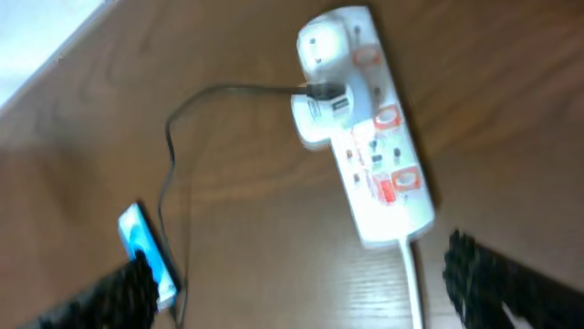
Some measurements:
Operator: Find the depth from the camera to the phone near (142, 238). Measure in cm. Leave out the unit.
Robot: 46.7
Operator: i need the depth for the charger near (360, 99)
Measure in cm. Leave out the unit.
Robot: 22.1
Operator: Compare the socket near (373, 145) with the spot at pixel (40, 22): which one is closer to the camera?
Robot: socket near (373, 145)
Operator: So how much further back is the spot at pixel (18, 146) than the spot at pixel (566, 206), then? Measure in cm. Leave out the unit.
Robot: 47.9
